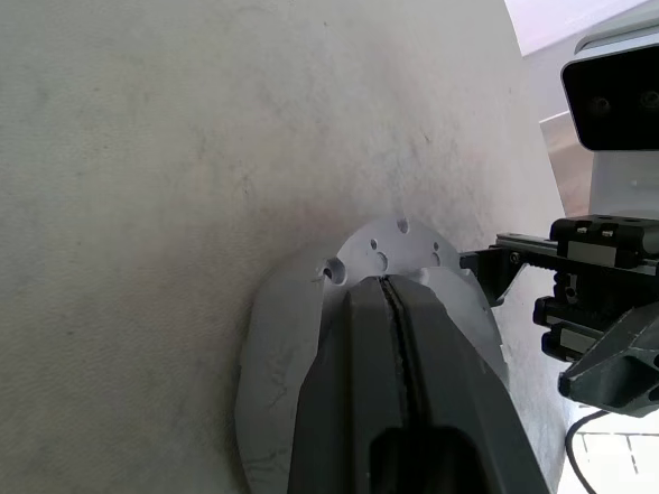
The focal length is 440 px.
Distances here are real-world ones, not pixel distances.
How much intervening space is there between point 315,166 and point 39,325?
0.090 m

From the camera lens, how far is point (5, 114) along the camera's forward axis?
2.86 inches

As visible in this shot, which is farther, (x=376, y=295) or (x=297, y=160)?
(x=297, y=160)

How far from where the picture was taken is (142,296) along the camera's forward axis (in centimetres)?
8.5

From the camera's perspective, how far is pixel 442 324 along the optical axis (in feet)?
0.238

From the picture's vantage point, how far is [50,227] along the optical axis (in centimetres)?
7.5

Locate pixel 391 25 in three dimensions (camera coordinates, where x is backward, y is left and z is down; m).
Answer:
(-0.216, -0.031, -0.109)

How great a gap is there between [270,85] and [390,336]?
90 mm

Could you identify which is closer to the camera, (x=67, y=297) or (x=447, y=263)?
(x=67, y=297)

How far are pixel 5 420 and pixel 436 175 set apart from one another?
19.7cm

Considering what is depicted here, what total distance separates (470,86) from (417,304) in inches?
10.65

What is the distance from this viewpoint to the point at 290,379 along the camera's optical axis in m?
0.086

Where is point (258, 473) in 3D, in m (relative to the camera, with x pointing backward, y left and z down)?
(-0.090, 0.015, 0.047)

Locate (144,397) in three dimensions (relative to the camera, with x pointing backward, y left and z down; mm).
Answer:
(-80, 34, 28)

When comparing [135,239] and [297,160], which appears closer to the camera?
[135,239]

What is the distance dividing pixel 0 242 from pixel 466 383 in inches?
2.92

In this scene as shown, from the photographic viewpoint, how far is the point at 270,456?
0.089 metres

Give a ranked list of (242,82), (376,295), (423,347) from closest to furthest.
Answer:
(423,347) → (376,295) → (242,82)

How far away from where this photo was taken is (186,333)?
90mm

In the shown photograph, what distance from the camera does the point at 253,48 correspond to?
127 millimetres

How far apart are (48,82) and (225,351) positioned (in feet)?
0.204

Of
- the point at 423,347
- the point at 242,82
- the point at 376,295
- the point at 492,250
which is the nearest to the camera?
the point at 423,347

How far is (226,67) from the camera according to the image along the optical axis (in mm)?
117
